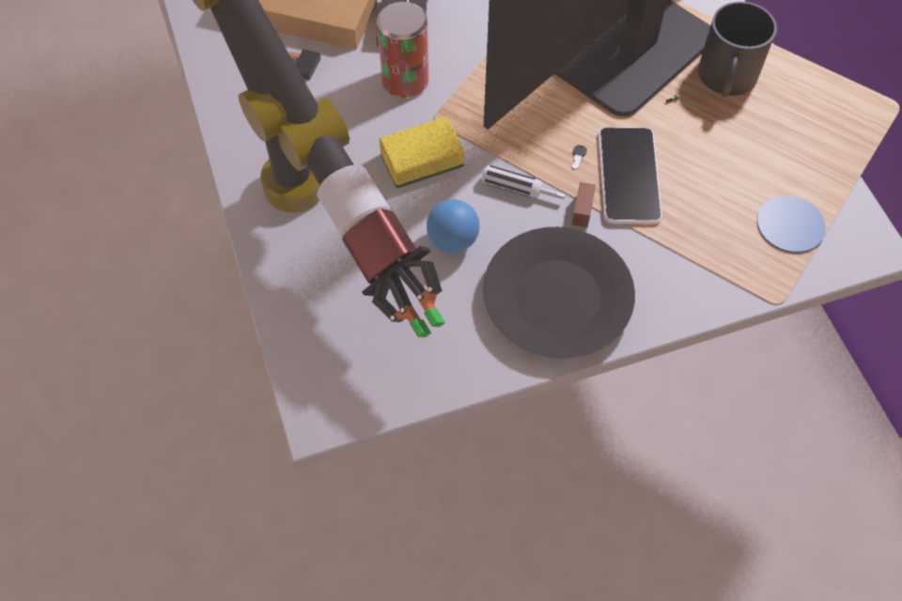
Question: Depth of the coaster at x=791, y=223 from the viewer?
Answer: It's 133 cm away.

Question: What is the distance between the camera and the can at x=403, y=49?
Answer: Roughly 135 cm.

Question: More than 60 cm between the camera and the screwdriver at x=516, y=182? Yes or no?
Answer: Yes

